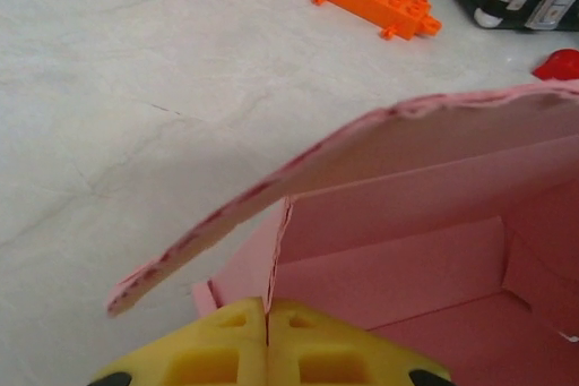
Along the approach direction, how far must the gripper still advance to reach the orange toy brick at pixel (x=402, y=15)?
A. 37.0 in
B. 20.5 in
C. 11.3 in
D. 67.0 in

C

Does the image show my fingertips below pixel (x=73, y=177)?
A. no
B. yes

B

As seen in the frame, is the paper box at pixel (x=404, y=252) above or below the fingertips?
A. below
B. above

B

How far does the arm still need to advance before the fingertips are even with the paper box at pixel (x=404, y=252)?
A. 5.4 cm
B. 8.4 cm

B

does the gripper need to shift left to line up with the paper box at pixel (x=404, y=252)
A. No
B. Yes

A

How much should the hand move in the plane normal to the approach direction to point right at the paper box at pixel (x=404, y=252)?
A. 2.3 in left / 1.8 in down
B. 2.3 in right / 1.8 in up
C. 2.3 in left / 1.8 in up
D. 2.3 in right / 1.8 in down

D

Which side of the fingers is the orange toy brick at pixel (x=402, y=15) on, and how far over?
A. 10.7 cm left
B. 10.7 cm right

B

